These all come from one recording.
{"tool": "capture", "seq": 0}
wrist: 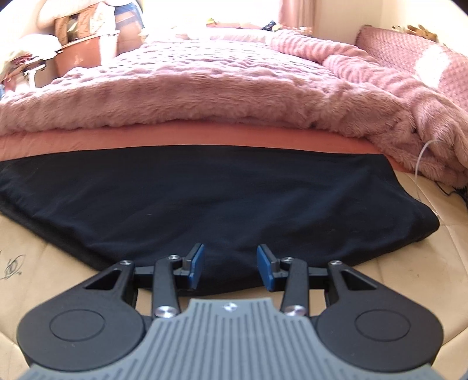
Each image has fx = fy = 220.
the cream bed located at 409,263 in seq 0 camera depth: 18.7 centimeters.
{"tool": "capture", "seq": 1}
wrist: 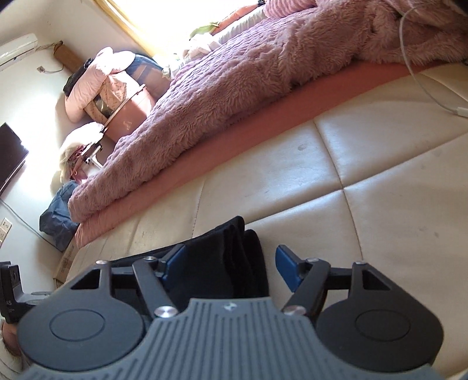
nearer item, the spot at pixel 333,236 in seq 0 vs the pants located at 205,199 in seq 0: The spot at pixel 333,236 in seq 0.
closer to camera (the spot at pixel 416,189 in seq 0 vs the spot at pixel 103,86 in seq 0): The spot at pixel 416,189 in seq 0.
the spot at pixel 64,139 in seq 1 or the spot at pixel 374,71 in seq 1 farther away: The spot at pixel 64,139 in seq 1.
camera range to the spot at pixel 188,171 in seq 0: 28.1 centimeters.
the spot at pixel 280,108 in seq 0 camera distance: 36.3 centimeters.
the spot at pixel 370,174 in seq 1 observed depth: 15.4 centimeters.
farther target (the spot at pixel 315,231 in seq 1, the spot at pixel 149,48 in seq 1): The spot at pixel 149,48 in seq 1.
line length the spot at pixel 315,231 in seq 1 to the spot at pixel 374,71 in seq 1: 25.5 centimeters.
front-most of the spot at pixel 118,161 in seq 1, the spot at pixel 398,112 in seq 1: The spot at pixel 398,112 in seq 1.
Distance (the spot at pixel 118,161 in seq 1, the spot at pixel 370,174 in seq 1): 53.2 centimeters.
